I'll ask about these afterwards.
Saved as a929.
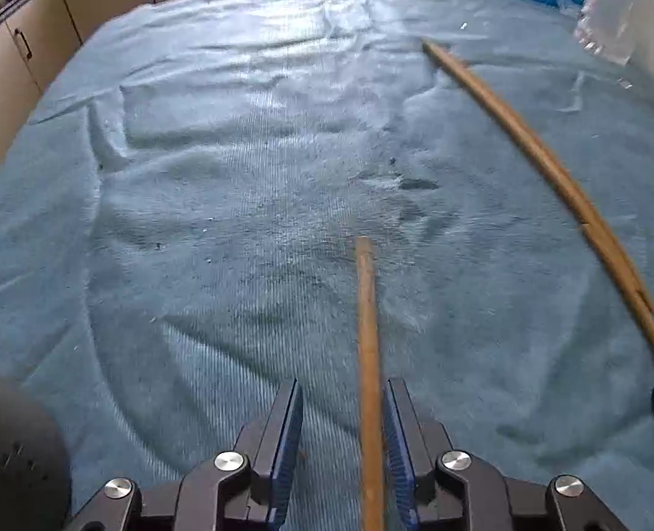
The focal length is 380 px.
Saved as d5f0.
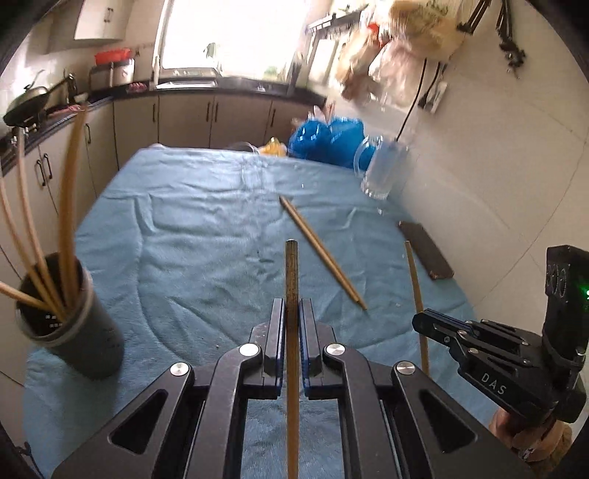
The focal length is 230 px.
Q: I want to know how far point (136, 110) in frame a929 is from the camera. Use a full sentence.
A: The z-distance from the camera to point (136, 110) in frame a929 is 22.8 centimetres.
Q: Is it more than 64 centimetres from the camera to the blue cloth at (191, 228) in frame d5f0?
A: Nope
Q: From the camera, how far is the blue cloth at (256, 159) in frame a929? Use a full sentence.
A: The blue cloth at (256, 159) in frame a929 lies at roughly 19.5 centimetres from the camera.
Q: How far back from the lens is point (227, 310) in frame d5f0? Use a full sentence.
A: The picture puts point (227, 310) in frame d5f0 at a depth of 23.8 centimetres.
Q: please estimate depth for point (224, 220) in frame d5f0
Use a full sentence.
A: The distance between the lens and point (224, 220) in frame d5f0 is 34.3 centimetres.
